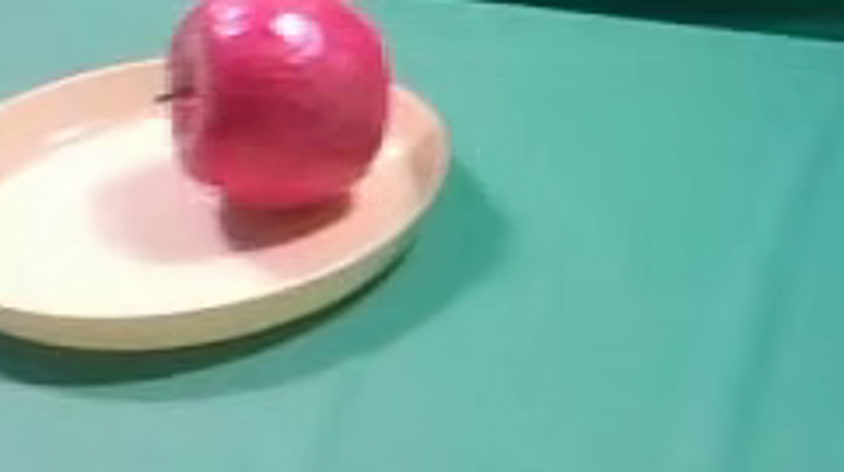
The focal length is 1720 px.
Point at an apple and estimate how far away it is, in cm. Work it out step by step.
Pixel: (281, 96)
Edge pixels: (169, 94), (390, 94)
Apparent span = 390 - 169 = 221 px
True span ≈ 7.2 cm
Depth = focal length · true span / apparent span = 1720 · 7.2 / 221 = 56.0 cm
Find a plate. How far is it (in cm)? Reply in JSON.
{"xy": [61, 242], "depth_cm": 60.0}
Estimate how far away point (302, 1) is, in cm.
57.0
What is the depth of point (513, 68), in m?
0.706
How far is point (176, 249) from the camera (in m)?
0.594
